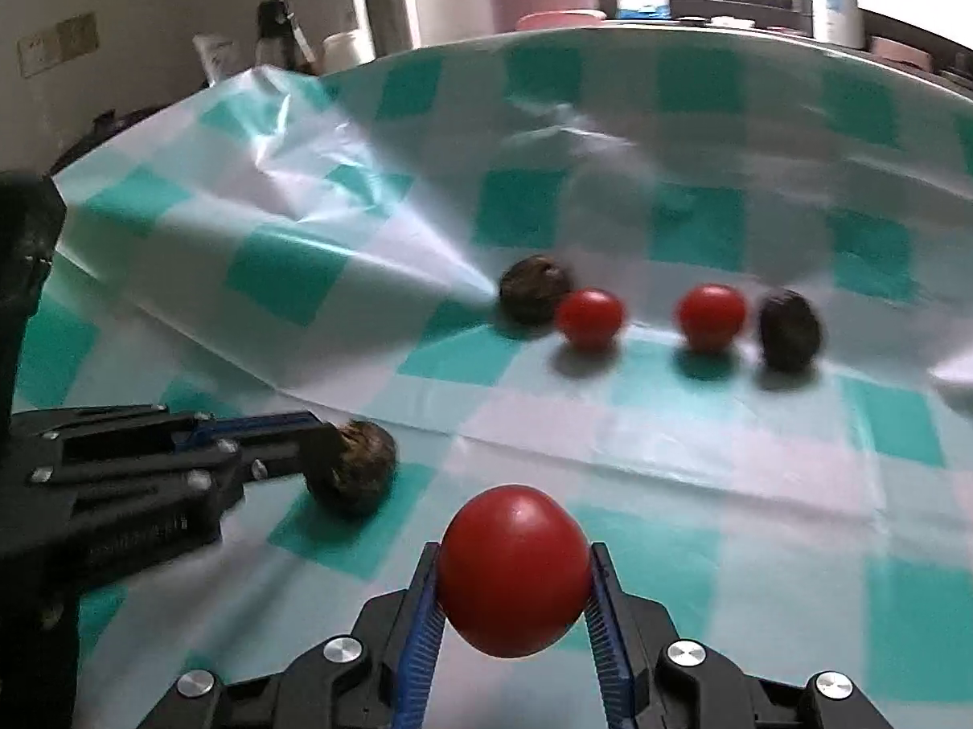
Q: Can you estimate how wide the smooth red fruit at pixel (511, 558) actually is in cm? Just the number.
A: 3.5
Q: distance from camera to the smooth red fruit at pixel (511, 558) in cm? Just the number.
A: 9.6
